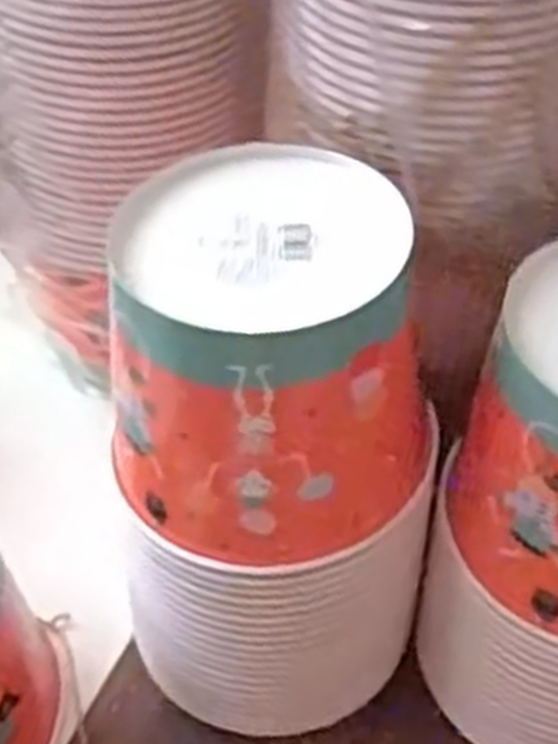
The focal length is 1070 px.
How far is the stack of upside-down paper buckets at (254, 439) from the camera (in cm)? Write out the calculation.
Edges: (269, 142), (280, 735)
Real size ≈ 30.1 cm
Size in pixels = √((280 - 269)² + (735 - 142)²) = 593 px
Depth = focal length × real size / size in pixels = 1070 × 30.1 / 593 = 54.3 cm
